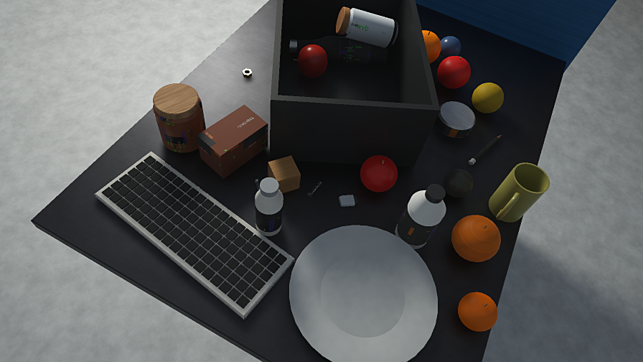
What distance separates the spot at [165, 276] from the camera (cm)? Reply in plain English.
It's about 73cm away.
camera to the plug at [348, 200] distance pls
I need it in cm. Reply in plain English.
Close to 84cm.
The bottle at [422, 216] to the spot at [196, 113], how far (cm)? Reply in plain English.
Around 45cm.
